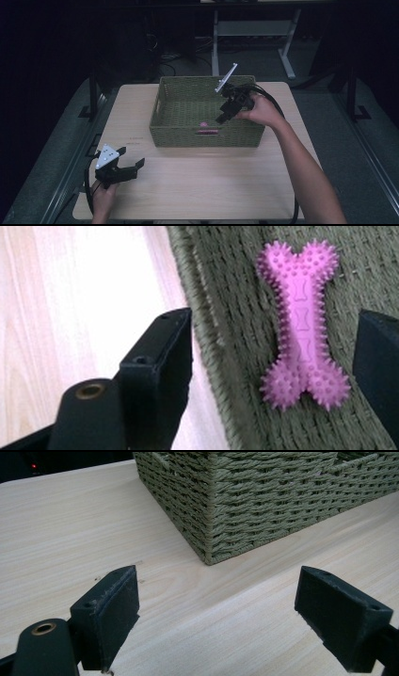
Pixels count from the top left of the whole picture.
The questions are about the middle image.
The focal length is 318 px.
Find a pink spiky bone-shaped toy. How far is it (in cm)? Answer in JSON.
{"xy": [303, 325], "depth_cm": 21.1}
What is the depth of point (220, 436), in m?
0.235
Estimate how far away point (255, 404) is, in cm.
23.2
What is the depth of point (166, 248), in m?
0.267
